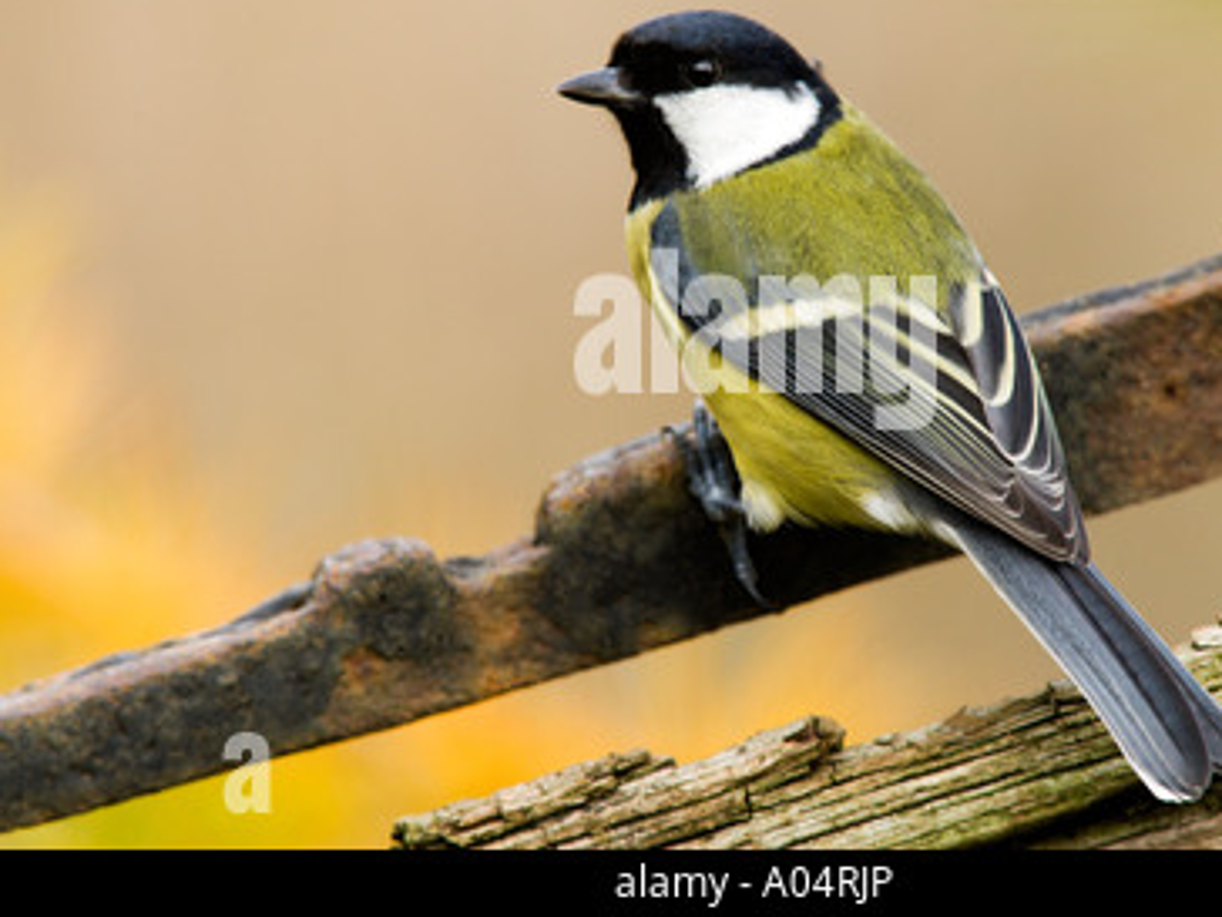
Input: what is distance of the point at (945, 485) to the camera
[A] 340 millimeters
[B] 508 millimeters
Output: A
Input: What's the distance from my viewpoint to the great tit?
[A] 620 millimeters
[B] 358 millimeters
Output: B
Input: Which one is less deep in the scene, the point at (1149, 747) or the point at (622, 58)?
[A] the point at (622, 58)
[B] the point at (1149, 747)
Output: B
Input: Can you estimate how far the point at (945, 485) is from the great tit at (871, 361)?
[A] 77 millimeters
[B] 44 millimeters
[C] 25 millimeters
[D] 14 millimeters
Output: C
Input: How far is the point at (1149, 747) away from the point at (622, 58)?
[A] 87 millimeters
[B] 159 millimeters
Output: B
Input: depth from camera for the point at (622, 41)
[A] 383 millimeters
[B] 814 millimeters
[C] 1729 millimeters
Output: A
